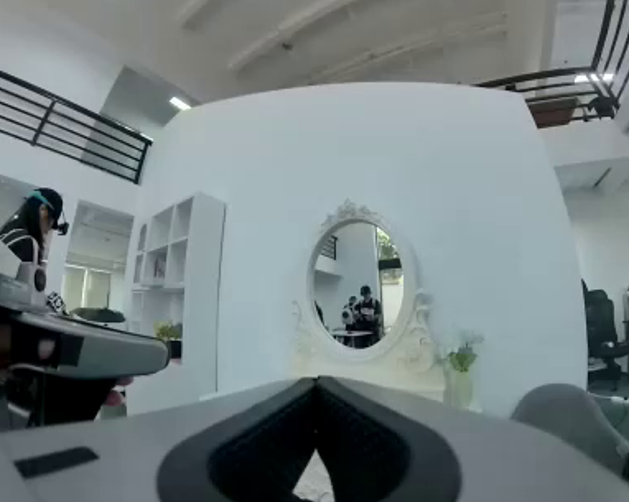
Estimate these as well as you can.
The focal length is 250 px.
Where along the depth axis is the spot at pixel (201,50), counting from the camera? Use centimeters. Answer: roughly 405 centimeters
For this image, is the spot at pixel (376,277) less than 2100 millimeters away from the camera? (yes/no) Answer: yes
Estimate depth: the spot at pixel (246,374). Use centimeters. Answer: roughly 132 centimeters
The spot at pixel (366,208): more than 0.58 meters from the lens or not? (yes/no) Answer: yes
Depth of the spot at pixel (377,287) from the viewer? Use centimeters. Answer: roughly 104 centimeters
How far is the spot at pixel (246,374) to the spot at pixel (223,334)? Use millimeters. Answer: roughly 309 millimeters
